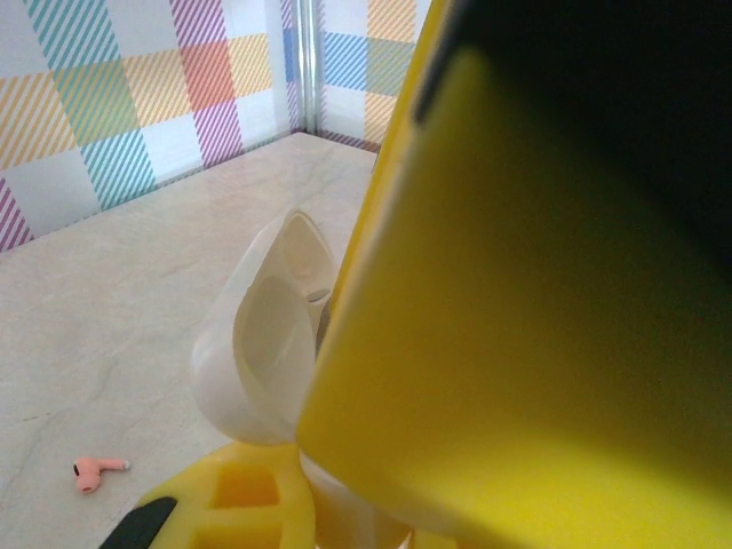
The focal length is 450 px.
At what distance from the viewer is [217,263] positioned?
1.612 ft

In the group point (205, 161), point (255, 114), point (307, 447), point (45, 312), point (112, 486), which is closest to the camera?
point (307, 447)

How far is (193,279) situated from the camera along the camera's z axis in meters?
0.467

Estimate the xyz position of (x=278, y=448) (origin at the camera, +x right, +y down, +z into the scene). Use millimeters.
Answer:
(-13, 27, 69)

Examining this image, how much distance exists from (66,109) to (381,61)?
18.83 inches

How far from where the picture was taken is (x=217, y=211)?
587 mm

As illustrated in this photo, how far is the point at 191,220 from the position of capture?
0.566m

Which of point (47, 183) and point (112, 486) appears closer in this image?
point (112, 486)

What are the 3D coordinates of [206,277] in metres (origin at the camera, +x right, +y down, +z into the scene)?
(-0.160, 0.001, 0.470)

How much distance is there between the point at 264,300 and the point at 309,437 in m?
0.021

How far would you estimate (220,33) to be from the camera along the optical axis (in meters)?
0.667

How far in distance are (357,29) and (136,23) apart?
352 mm

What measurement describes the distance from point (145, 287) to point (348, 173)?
35.4 centimetres

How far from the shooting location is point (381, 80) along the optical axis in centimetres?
77.5

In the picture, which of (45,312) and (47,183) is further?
(47,183)

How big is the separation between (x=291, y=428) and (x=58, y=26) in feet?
2.022

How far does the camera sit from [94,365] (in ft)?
1.212

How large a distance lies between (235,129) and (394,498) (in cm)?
77.0

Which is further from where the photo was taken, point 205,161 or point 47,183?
point 205,161

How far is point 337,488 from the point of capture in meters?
0.063

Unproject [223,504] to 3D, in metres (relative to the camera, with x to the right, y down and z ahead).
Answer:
(-0.019, 0.032, 0.063)

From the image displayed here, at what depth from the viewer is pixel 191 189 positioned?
0.637m

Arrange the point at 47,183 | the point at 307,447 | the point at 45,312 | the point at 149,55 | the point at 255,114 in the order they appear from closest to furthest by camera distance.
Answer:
the point at 307,447 < the point at 45,312 < the point at 47,183 < the point at 149,55 < the point at 255,114
